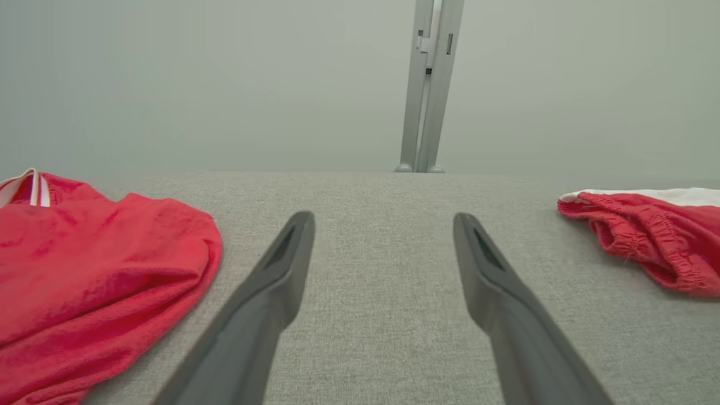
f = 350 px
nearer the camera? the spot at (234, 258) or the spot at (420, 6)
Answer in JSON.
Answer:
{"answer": "spot at (234, 258)"}
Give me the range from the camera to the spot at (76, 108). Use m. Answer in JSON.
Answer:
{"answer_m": 0.659}
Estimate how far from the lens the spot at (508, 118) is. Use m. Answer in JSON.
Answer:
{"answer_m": 0.699}
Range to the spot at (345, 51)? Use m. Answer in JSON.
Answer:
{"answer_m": 0.627}
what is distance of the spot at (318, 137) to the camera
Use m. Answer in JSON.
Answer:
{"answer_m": 0.711}
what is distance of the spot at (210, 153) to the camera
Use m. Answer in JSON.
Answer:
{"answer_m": 0.718}
